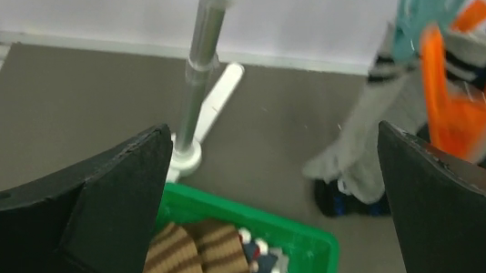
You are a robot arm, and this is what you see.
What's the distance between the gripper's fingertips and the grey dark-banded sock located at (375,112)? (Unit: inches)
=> ~7.6 in
